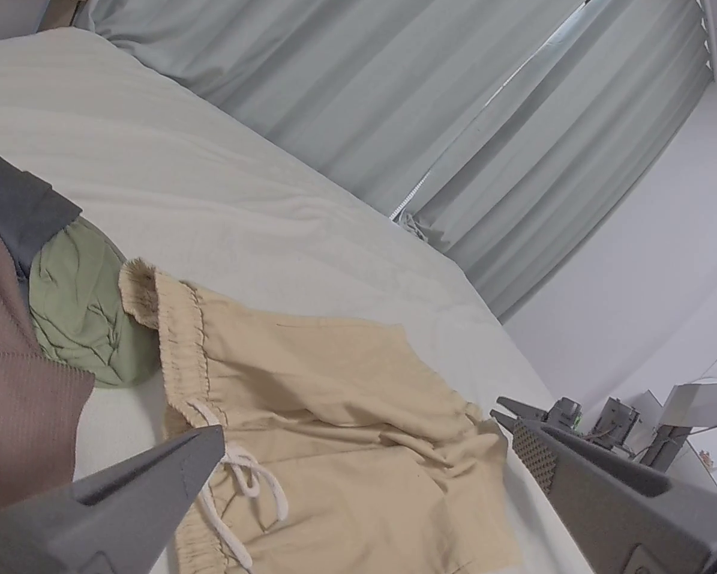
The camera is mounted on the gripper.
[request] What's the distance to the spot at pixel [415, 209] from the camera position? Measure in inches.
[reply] 56.5 in
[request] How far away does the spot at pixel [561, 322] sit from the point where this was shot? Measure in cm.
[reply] 194.0 cm
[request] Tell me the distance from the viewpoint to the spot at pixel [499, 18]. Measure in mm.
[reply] 886 mm
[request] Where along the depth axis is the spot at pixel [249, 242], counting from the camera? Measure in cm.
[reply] 45.1 cm
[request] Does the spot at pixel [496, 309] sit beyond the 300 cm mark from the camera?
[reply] nope
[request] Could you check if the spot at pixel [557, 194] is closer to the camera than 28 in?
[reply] nope
